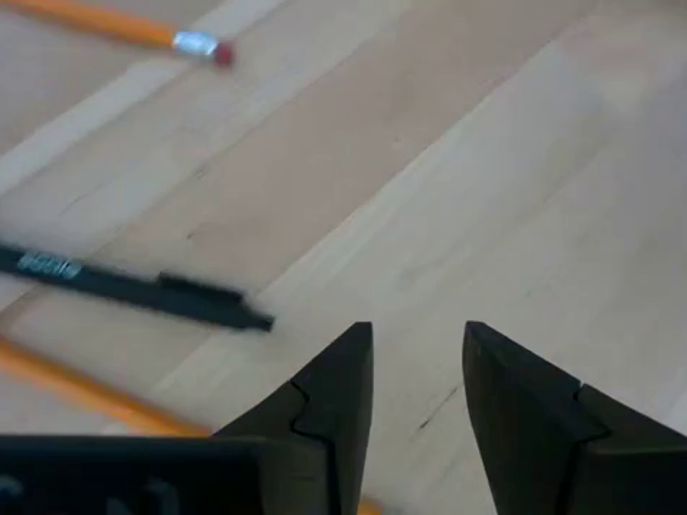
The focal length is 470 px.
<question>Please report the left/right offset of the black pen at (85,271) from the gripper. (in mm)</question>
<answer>99 millimeters to the left</answer>
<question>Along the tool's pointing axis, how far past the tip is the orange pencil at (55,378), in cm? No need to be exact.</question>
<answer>Approximately 3 centimeters</answer>
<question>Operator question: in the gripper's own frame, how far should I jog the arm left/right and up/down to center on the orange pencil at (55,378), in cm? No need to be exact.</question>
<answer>11 centimeters to the left, 3 centimeters down</answer>
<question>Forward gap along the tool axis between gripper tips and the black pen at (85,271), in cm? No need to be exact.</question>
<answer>Approximately 4 centimeters</answer>
